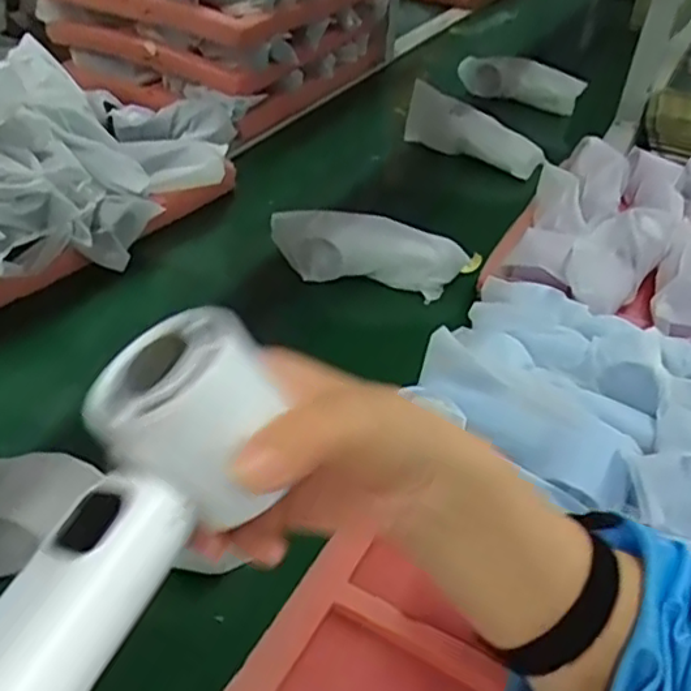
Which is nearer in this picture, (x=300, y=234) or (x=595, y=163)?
(x=300, y=234)

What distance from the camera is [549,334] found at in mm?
608

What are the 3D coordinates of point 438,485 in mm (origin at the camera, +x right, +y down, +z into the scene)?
(37, 56, 295)

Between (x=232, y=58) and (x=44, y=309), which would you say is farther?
(x=232, y=58)

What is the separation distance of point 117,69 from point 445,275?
0.589m

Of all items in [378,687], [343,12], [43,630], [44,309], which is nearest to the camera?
[43,630]

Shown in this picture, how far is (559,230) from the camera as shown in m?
0.714

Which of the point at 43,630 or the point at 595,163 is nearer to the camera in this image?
the point at 43,630

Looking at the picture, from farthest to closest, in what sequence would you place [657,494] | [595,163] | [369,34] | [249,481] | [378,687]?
[369,34]
[595,163]
[657,494]
[378,687]
[249,481]

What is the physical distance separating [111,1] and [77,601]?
35.42 inches

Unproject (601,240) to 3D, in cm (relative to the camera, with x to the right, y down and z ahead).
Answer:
(25.4, -10.4, 73.0)

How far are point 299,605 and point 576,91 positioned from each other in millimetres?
949

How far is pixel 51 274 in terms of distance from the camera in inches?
27.87

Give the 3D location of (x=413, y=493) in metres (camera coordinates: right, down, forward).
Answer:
(0.027, 0.059, 0.291)

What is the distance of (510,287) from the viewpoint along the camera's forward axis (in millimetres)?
653

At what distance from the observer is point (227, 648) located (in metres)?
0.339

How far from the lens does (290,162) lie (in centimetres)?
106.7

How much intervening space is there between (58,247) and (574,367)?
47.4 cm

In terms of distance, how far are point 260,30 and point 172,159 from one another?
212mm

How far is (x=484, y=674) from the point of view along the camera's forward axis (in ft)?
1.370

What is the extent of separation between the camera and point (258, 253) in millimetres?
883

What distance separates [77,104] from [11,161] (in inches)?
5.09

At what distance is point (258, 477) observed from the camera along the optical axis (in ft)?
0.731
